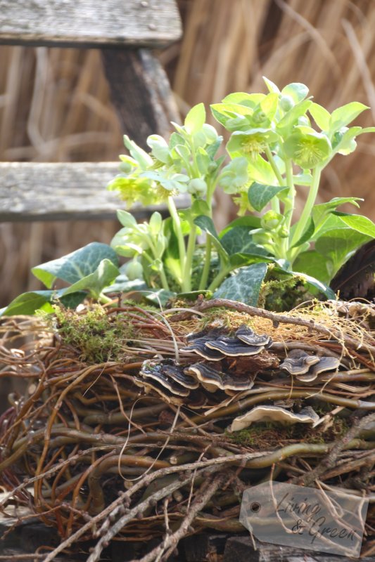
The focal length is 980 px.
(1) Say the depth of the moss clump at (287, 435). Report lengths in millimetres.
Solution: It's about 730 millimetres away.
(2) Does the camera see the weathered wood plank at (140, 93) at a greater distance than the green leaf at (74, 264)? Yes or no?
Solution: yes
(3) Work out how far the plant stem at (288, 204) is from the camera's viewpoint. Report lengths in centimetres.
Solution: Somewhere near 86.2 centimetres.
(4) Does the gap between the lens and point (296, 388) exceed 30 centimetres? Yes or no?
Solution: yes
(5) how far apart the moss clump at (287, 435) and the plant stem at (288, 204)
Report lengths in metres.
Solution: About 0.225 metres.
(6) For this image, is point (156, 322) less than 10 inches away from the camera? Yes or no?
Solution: no
